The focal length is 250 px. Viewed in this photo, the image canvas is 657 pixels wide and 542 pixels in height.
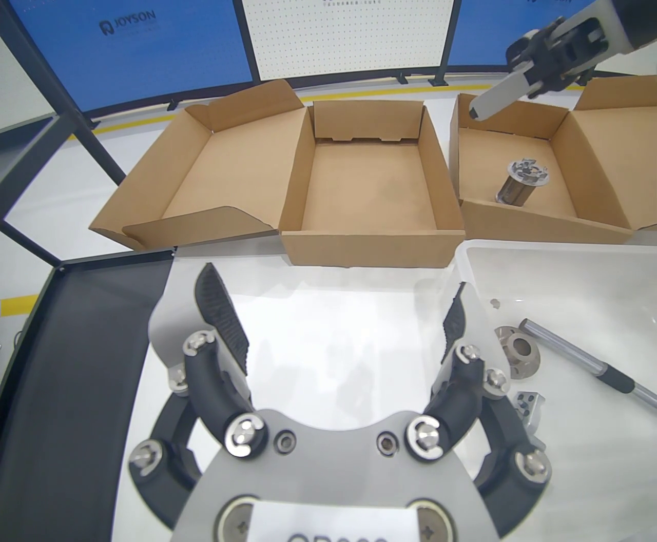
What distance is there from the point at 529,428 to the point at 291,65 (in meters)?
2.055

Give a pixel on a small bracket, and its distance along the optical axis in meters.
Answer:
(529,405), 0.221 meters

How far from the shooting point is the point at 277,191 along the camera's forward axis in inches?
12.47

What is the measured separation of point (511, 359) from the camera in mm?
246

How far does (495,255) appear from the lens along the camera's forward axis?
266 mm

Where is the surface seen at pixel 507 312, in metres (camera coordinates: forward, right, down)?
(0.286, 0.221, 0.048)

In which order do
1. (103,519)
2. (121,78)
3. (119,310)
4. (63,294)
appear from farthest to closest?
(121,78)
(63,294)
(119,310)
(103,519)

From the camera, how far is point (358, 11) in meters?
1.387

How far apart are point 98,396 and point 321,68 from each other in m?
2.013

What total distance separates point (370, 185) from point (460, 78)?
202.7cm

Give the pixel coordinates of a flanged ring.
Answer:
(519, 351)

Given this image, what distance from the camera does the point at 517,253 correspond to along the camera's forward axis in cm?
26.6

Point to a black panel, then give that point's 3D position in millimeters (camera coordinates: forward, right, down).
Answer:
(78, 360), at (310, -330, 119)

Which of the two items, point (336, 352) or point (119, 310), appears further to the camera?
point (119, 310)

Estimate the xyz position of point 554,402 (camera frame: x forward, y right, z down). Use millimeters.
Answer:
(231, 236, 133)

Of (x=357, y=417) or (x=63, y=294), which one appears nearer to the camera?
(x=357, y=417)

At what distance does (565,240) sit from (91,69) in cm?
239.6

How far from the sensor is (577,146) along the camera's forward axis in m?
0.368

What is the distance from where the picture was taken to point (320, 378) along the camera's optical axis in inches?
10.24

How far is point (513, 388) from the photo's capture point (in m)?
0.242

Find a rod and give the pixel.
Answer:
(579, 360)

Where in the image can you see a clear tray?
(564, 251)
